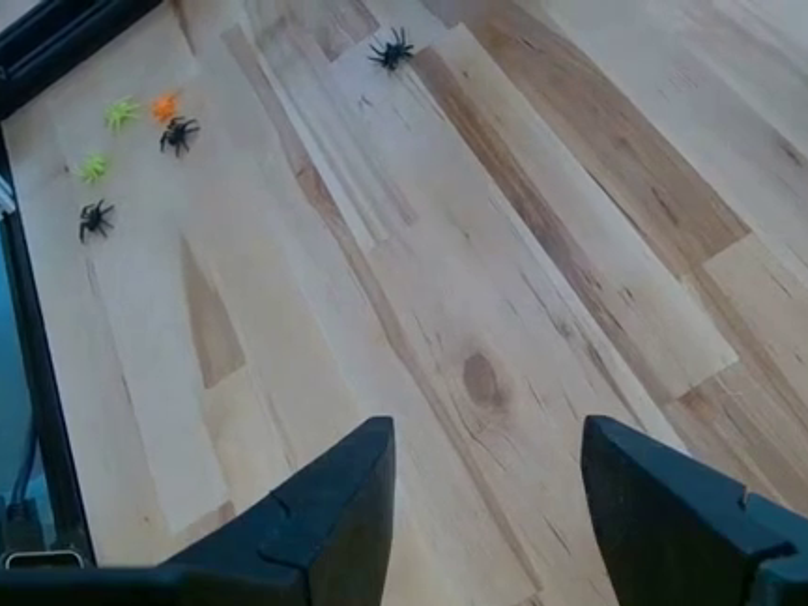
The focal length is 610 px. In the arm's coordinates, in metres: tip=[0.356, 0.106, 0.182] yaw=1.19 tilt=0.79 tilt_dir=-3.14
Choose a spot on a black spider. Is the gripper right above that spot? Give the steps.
Black spider: pixel (393, 55)
Spot straight below the gripper: (609, 517)
Offset right in the picture ≈ -0.114 m
Offset up in the picture ≈ 0.303 m
Picture right, in the arm's axes = (cos(yaw), sin(yaw)) = (cos(1.19), sin(1.19)) = (0.372, 0.928)
Picture up, in the arm's axes = (-sin(yaw), cos(yaw)) = (-0.928, 0.372)
Move = offset right × picture right + offset up × picture up = -0.114 × (0.372, 0.928) + 0.303 × (-0.928, 0.372) = (-0.324, 0.007) m
New position = tip + move = (0.356, 0.106) + (-0.324, 0.007) = (0.032, 0.113) m
Distance to move = √((-0.324)² + 0.007²) = 0.324 m
Lined up (within 0.02 m)? 0.324 ≥ 0.02, so no
